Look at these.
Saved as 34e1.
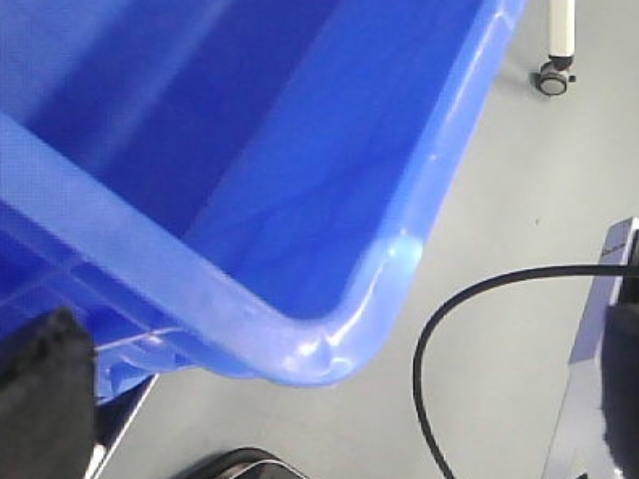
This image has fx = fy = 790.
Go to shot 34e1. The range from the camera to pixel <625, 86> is 178 centimetres.
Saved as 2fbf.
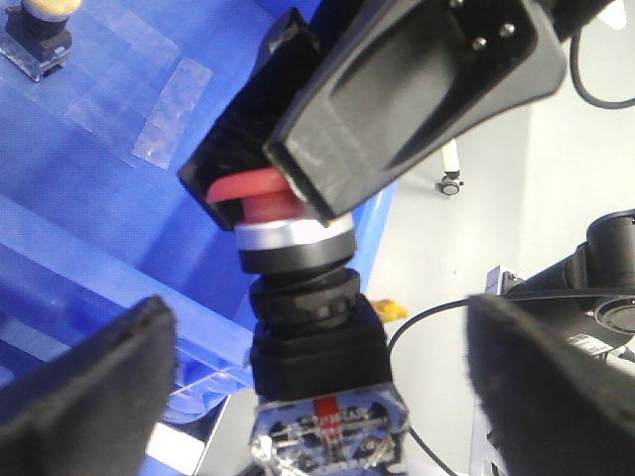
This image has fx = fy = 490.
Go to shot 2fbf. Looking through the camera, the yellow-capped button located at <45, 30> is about 35 centimetres away.
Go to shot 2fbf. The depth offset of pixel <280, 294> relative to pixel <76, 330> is -15 centimetres.
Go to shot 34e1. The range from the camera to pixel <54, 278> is 20 centimetres.
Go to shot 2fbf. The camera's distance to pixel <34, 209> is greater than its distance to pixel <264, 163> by 20 centimetres.
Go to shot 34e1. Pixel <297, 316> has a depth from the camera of 21 centimetres.
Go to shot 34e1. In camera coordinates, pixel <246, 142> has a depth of 38 centimetres.
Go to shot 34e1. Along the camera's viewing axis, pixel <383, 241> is 20 centimetres out.
